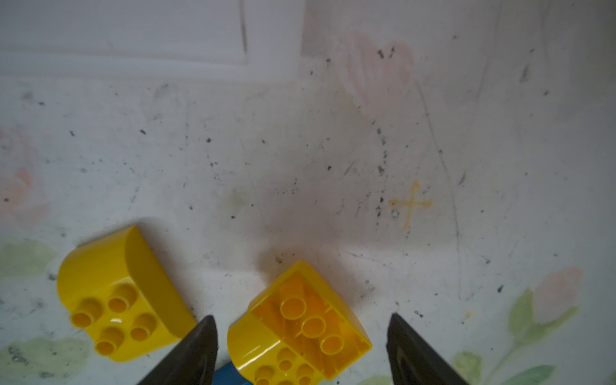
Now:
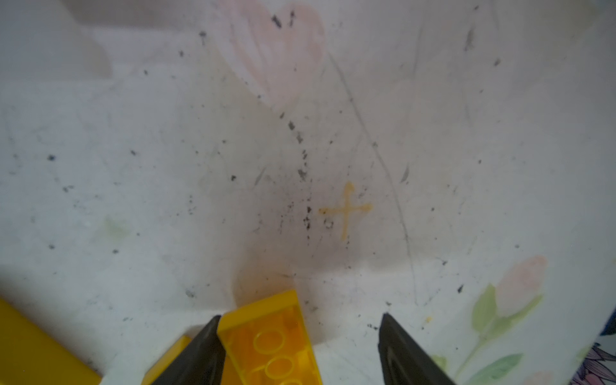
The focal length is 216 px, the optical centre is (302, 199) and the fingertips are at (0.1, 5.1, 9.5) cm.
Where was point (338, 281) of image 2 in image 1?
[395, 266]
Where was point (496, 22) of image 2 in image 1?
[548, 61]
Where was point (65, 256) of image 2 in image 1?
[198, 216]
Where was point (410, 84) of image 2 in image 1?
[474, 106]
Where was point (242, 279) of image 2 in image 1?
[320, 253]
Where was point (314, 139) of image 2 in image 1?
[394, 143]
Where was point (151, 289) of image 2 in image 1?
[251, 252]
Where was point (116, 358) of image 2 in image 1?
[211, 308]
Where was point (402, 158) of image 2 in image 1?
[461, 164]
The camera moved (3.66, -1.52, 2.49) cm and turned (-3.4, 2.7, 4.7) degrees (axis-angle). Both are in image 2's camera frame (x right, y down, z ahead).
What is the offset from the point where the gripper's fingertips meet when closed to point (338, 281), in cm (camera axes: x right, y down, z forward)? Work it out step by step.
Match in image 1: (395, 266)
Lens distortion: small
Corrected for the turn = (395, 266) rotated by (3.4, -2.7, -4.7) degrees = (386, 244)
Parallax in x = 386 − 338 = 48 px
Pixels from centre = 386 − 302 = 84 px
Depth = (focal length × move right − pixels from centre × move ahead) / parallax = (216 × 3.66 − 84 × 2.49) / 48 = (790.56 − 209.16) / 48 = 581.4 / 48 = 12.1 cm
Right of the camera ≈ 2.0 cm
Down from the camera ≈ 4.3 cm
From the fingertips = (right, down, depth) − fingertips = (2.0, 4.3, 12.1) − (0.1, 5.1, 9.5) = (1.9, -0.8, 2.6) cm
Between the fingers? no
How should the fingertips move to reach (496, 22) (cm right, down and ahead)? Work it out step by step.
Match in image 1: (548, 61)
Lens distortion: small
Corrected for the turn = (548, 61) rotated by (3.4, -2.7, -4.7) degrees = (523, 30)
Parallax in x = 523 − 496 = 27 px
Pixels from centre = 523 − 302 = 221 px
Depth = (focal length × move right − pixels from centre × move ahead) / parallax = (216 × 3.66 − 221 × 2.49) / 27 = (790.56 − 550.29) / 27 = 240.27 / 27 = 8.9 cm
Right of the camera ≈ 8.0 cm
Down from the camera ≈ -6.9 cm
From the fingertips = (right, down, depth) − fingertips = (8.0, -6.9, 8.9) − (0.1, 5.1, 9.5) = (7.9, -12.0, -0.6) cm
Between the fingers? no
